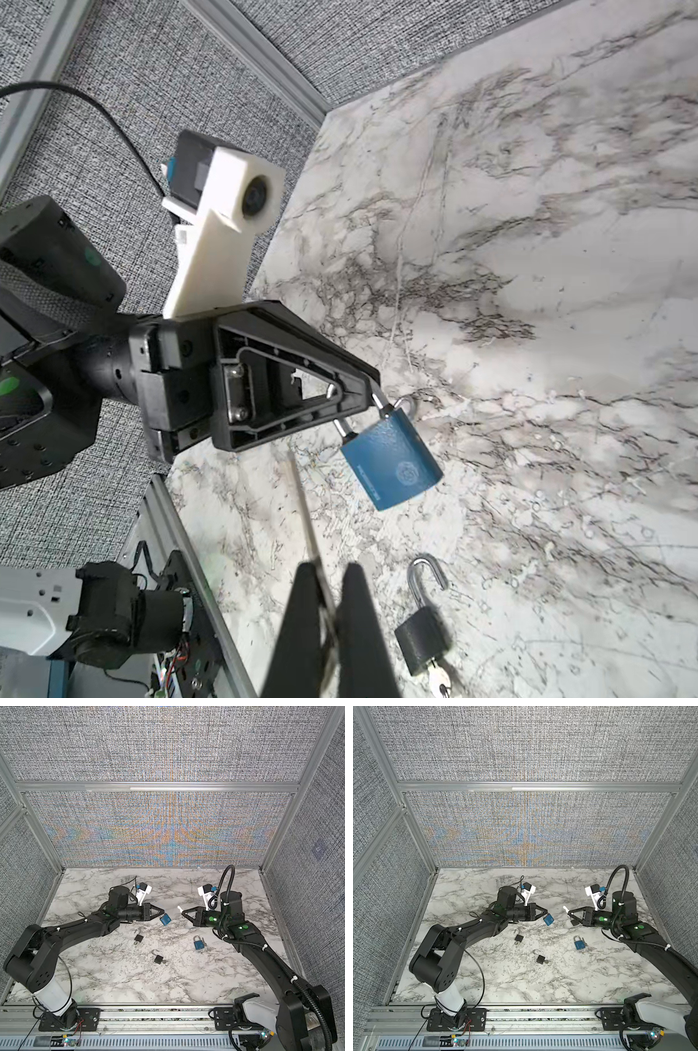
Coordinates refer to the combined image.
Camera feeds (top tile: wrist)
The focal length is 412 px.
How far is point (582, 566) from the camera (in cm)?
24.0
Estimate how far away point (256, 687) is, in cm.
40.0
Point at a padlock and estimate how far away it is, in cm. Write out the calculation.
Position in the image: (393, 462)
Opposite edges: (353, 469), (416, 432)
Size in pixels = sqrt((416 - 353)**2 + (469 - 432)**2) = 73 px
Actual size ~ 3.5 cm
Depth = focal length * actual size / size in pixels = 412 * 3.5 / 73 = 19.8 cm
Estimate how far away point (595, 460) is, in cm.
25.3
